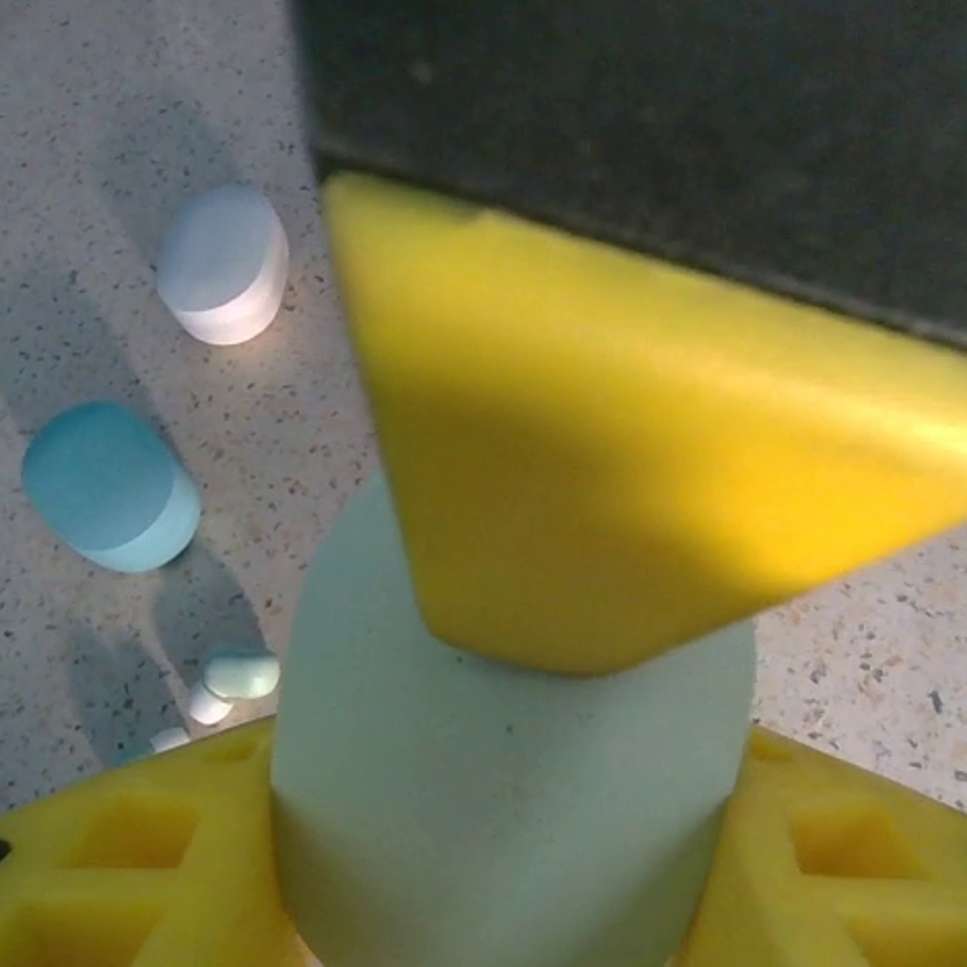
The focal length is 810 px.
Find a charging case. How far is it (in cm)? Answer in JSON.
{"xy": [512, 803], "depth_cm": 6.5}
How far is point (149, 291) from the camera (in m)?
0.308
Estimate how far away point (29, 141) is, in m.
0.364
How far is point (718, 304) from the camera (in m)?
0.032
